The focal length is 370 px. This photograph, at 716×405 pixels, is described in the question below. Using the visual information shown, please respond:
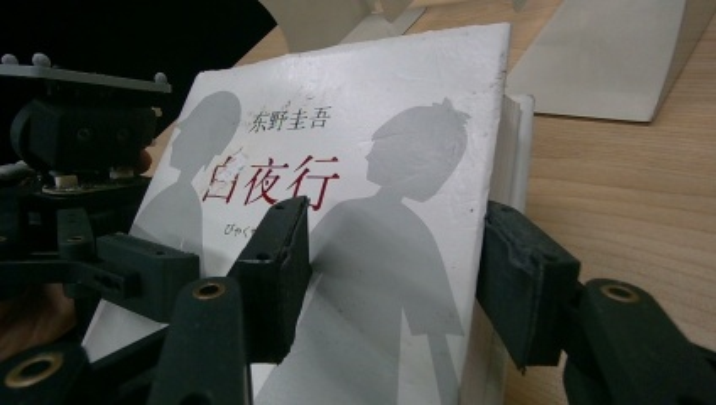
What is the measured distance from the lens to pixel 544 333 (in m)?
0.068

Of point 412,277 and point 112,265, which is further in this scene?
point 112,265

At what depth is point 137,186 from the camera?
0.623 feet

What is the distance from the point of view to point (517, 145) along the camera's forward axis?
0.113 m

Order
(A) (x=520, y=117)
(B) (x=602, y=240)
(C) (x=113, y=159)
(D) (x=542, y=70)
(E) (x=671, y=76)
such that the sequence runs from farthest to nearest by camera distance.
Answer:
(D) (x=542, y=70), (C) (x=113, y=159), (E) (x=671, y=76), (B) (x=602, y=240), (A) (x=520, y=117)

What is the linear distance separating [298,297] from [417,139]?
5.3 centimetres

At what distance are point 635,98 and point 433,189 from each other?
0.475 feet

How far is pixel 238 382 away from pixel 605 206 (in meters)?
0.161

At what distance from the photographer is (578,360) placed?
0.215 feet

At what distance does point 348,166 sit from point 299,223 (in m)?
0.033

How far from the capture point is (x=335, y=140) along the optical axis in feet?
0.406

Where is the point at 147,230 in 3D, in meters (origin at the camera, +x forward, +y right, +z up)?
(0.166, -0.095, -0.013)

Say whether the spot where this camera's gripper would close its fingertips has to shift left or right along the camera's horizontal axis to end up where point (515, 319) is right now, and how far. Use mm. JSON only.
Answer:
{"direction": "right", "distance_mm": 23}

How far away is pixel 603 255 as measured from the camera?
141 mm

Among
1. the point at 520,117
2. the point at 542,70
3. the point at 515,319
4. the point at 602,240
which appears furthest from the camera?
the point at 542,70

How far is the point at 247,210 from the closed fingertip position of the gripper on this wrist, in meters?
0.054

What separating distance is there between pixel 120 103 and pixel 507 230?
204mm

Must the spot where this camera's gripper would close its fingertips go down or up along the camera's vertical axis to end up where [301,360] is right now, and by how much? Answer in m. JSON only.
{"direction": "down", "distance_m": 0.035}

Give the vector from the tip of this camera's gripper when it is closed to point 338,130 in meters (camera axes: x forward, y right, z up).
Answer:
(0.012, -0.015, 0.031)

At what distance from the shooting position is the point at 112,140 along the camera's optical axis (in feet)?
0.624

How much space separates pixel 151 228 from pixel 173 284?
66 mm

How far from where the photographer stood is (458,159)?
94mm

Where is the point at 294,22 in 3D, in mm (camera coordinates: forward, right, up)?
(365, -62, 179)

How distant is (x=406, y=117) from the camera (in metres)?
0.108

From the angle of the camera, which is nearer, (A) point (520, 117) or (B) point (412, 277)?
(B) point (412, 277)

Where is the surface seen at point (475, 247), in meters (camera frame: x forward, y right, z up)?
(0.085, 0.027, -0.010)
